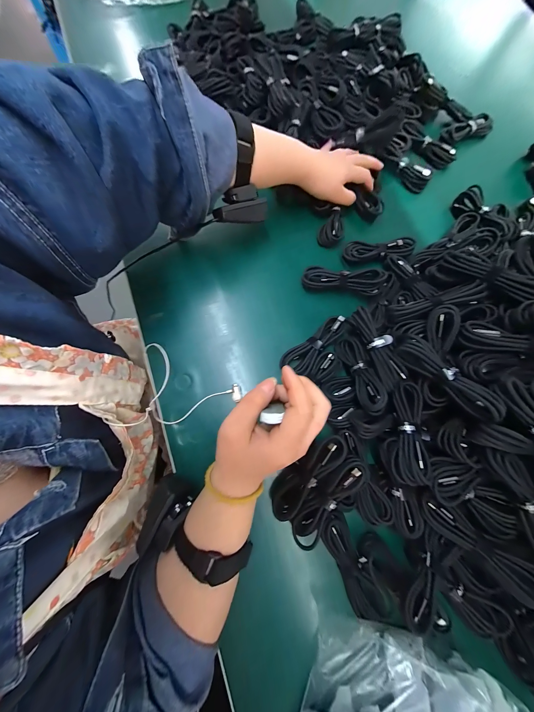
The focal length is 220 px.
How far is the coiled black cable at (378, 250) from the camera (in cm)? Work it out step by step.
Edge pixels: (341, 253), (414, 248)
Physical span ~ 11.4 cm
Span in the image = sqrt((414 - 341)**2 + (253 - 248)**2) = 73 px
Distance from the camera = focal length * physical span / span in the image = 220 * 11.4 / 73 = 34.4 cm
